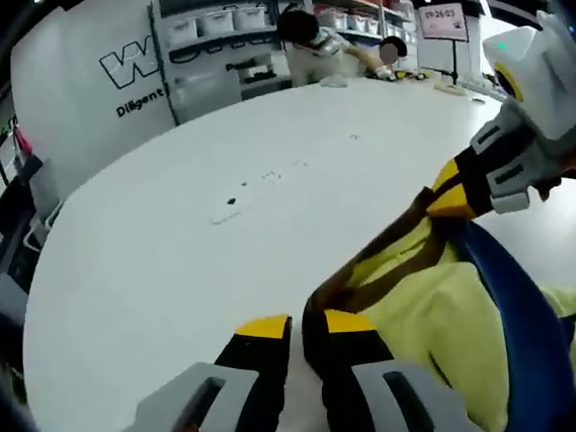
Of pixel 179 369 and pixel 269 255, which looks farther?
pixel 269 255

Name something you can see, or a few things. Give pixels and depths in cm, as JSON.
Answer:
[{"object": "white counter", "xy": [186, 239], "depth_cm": 20.4}]

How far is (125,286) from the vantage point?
0.17 meters

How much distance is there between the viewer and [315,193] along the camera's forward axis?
228 millimetres

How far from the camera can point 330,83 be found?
0.77 meters

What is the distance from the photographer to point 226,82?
4.651 ft

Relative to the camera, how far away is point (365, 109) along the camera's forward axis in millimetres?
455

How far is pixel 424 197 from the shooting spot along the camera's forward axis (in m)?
0.16

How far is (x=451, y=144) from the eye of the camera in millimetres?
287

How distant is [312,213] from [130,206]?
0.29m

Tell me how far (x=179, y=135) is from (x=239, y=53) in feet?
7.21

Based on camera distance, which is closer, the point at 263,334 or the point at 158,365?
the point at 263,334

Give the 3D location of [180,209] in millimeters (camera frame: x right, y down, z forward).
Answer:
(-134, -8, 246)

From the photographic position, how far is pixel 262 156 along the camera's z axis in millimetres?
317

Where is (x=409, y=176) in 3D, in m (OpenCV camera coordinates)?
(0.147, -0.048, 0.229)

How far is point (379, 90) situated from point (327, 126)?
1.598 feet

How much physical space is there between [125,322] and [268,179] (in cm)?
22.6

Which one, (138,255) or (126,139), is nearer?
(138,255)
